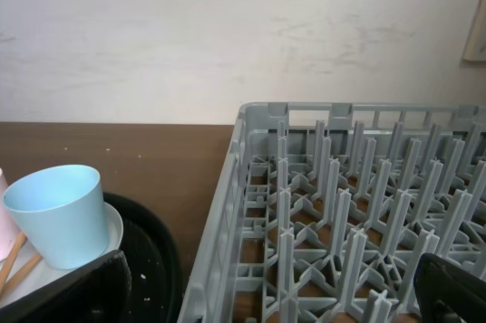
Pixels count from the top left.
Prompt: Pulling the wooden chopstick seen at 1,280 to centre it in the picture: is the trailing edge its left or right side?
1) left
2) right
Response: 1) left

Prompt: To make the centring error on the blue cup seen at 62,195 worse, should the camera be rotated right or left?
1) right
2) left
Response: 1) right

